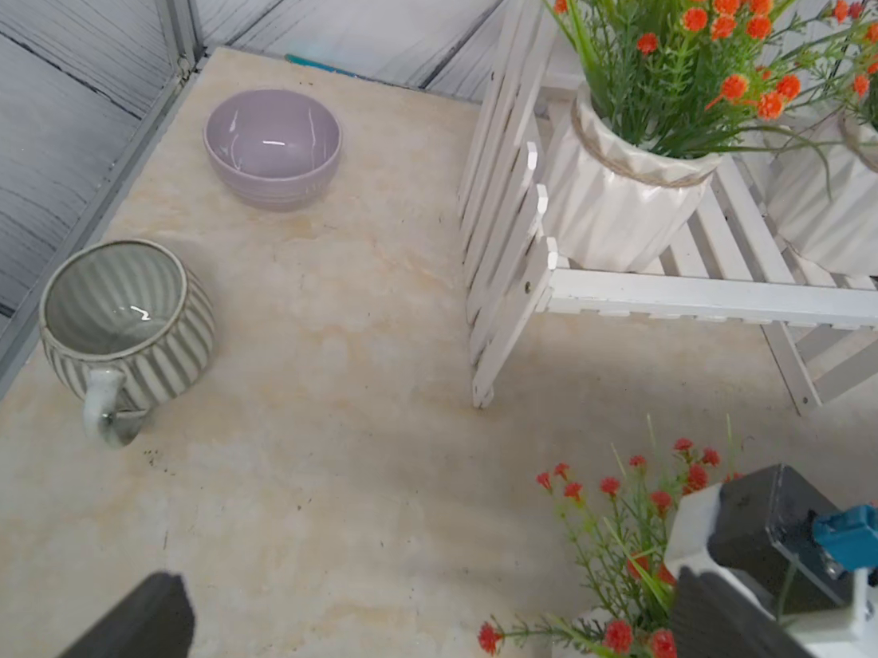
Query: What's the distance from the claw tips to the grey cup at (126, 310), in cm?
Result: roughly 36.1 cm
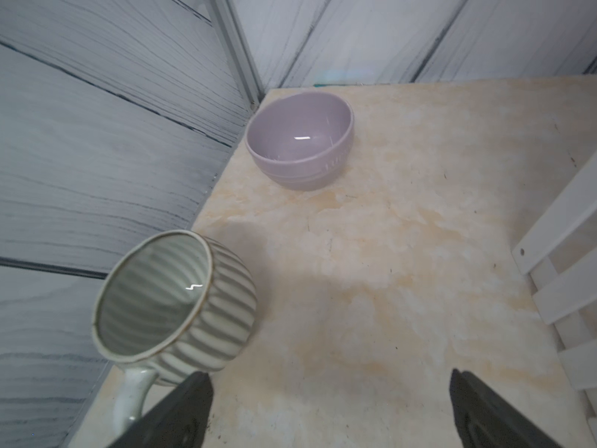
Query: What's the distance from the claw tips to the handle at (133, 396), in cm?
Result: roughly 11.5 cm
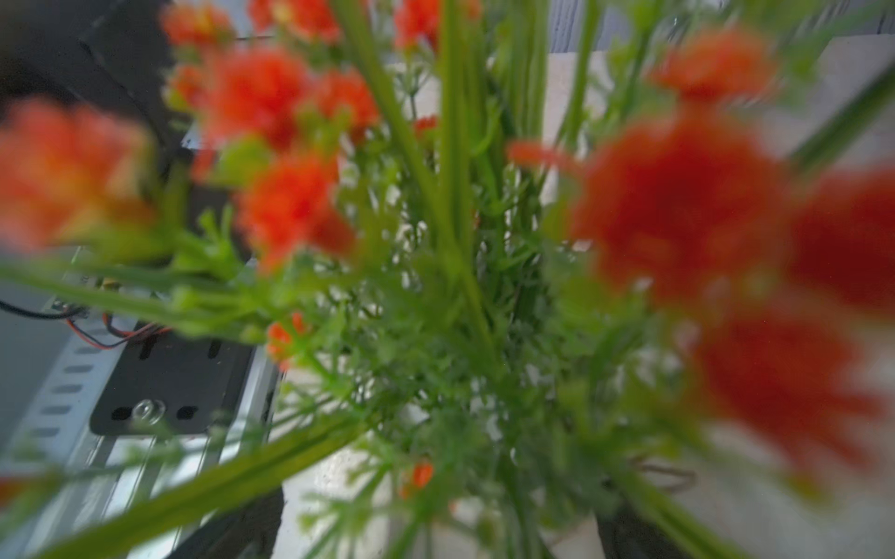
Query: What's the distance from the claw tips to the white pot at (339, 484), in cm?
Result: roughly 8.0 cm
